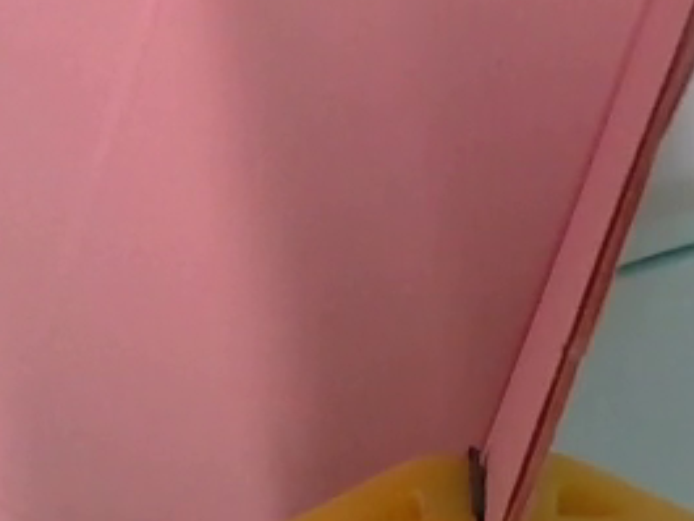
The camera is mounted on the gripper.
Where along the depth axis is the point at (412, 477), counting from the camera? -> 8.8 centimeters.
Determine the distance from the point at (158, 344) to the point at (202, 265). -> 1.2 centimeters.
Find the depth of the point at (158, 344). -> 13.9 centimeters.
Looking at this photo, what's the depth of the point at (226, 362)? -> 13.8 centimeters.
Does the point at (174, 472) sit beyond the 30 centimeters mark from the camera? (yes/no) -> No.
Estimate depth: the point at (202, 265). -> 13.7 centimeters.
